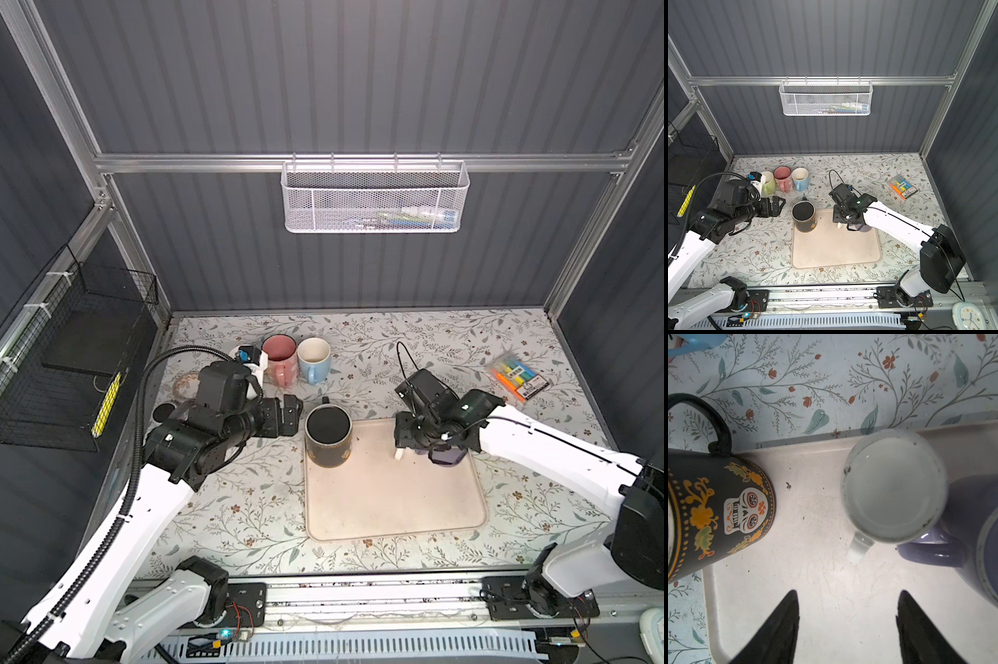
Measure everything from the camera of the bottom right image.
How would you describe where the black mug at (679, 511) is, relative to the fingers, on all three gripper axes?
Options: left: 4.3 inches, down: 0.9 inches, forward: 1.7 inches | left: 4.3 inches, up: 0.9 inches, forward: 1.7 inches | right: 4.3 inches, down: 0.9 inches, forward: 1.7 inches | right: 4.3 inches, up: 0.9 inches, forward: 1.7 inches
left: 4.3 inches, up: 0.9 inches, forward: 1.7 inches
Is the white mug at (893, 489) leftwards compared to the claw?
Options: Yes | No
No
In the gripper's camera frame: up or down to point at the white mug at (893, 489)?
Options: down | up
up
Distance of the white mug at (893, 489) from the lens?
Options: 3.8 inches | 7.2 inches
3.8 inches
